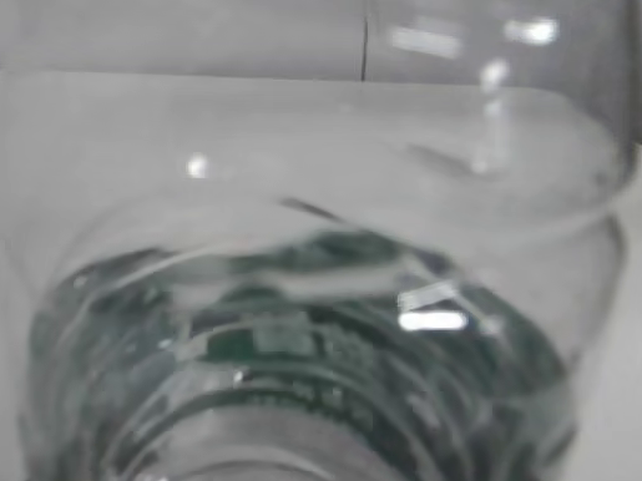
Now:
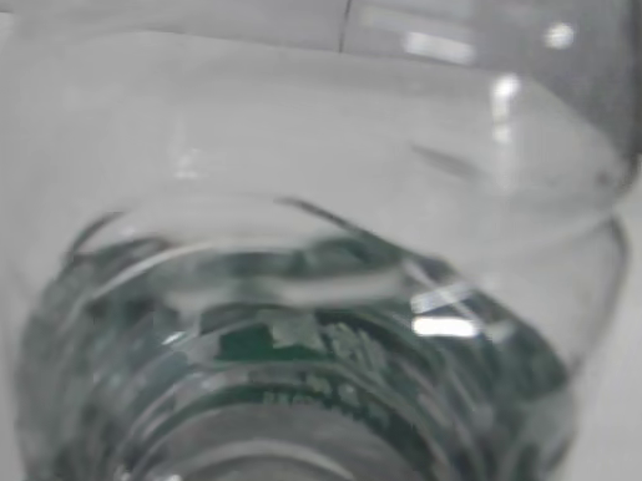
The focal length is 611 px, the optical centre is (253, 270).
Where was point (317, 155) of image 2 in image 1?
[346, 194]
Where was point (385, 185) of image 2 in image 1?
[415, 220]
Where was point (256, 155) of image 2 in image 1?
[286, 199]
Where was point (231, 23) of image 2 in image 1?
[254, 61]
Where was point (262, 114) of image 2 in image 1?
[290, 155]
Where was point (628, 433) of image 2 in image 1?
out of view
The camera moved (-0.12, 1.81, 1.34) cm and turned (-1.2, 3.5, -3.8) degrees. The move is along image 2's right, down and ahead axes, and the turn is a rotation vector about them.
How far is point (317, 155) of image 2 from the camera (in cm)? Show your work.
Match in image 1: (346, 194)
Lens distortion: small
With the camera's turn undone = (346, 194) rotated by (1.2, -3.5, 3.8) degrees = (314, 187)
Shift in y = 187 - 155 = 32 px
Pixels from centre = 187 - 270 = -83 px
Depth = (focal length · move down - pixels from centre · move ahead) / shift = (611 · 1.81 - (-83) · 1.34) / 32 = (1105.91 - (-111.22)) / 32 = 1217.13 / 32 = 38.0 cm
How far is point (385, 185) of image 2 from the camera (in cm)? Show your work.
Match in image 1: (415, 220)
Lens distortion: small
With the camera's turn undone = (415, 220) rotated by (1.2, -3.5, 3.8) degrees = (379, 217)
Shift in y = 217 - 185 = 32 px
Pixels from centre = 217 - 270 = -53 px
Depth = (focal length · move down - pixels from centre · move ahead) / shift = (611 · 1.81 - (-53) · 1.34) / 32 = (1105.91 - (-71.02)) / 32 = 1176.93 / 32 = 36.8 cm
